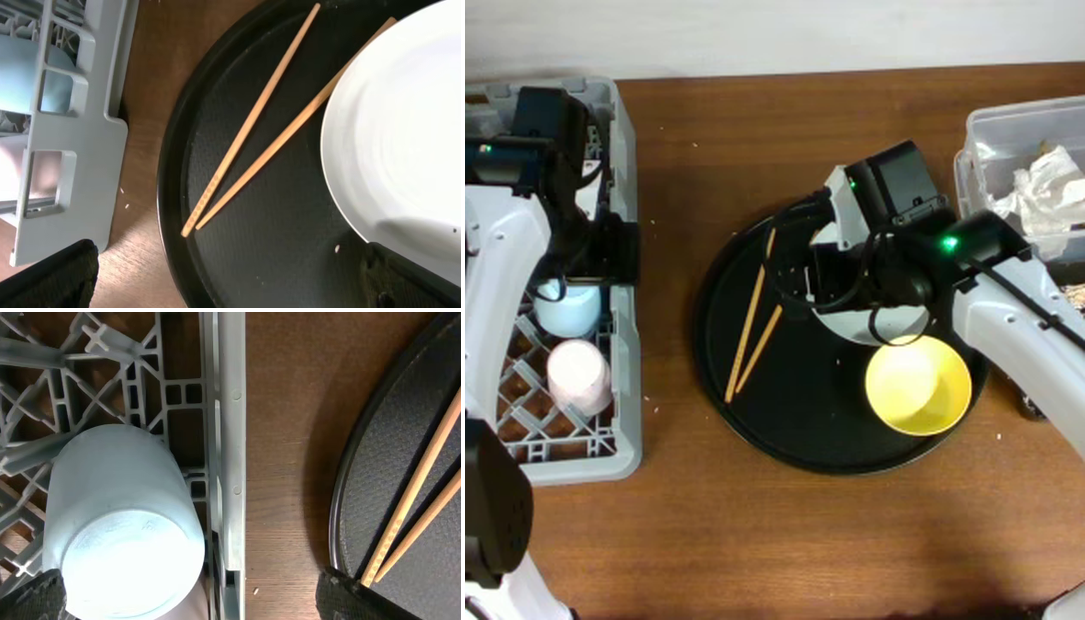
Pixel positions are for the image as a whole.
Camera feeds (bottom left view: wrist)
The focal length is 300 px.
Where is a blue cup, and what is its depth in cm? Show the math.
Pixel: (124, 533)
Edge pixels: (45, 526), (200, 526)
Apparent span = 200 - 45 = 155 px
True span ≈ 6.5 cm
Depth = focal length * true span / apparent span = 300 * 6.5 / 155 = 12.6 cm
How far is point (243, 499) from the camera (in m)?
0.129
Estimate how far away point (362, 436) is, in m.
0.202
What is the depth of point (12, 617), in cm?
6.8
